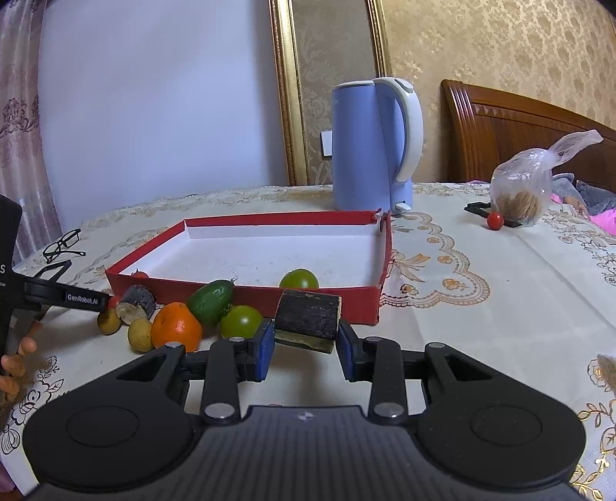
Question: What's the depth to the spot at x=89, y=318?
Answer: The camera sees the spot at x=89, y=318 at a depth of 0.255 m.

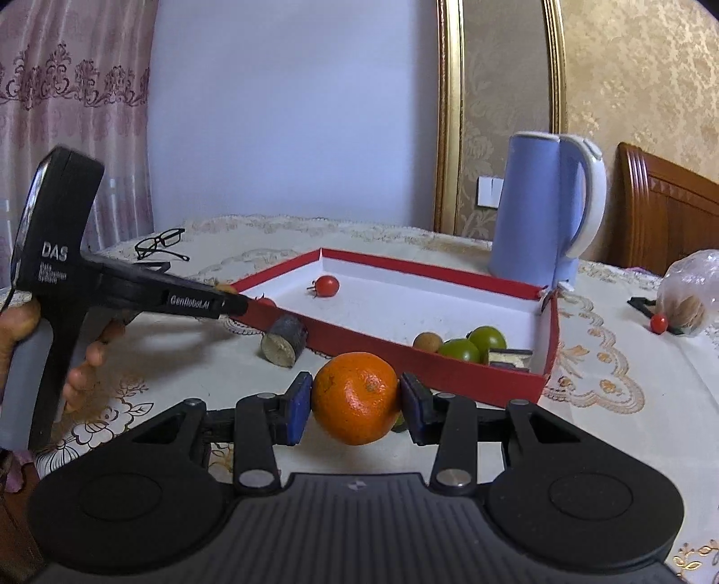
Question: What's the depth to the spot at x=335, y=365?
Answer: The camera sees the spot at x=335, y=365 at a depth of 0.131 m.

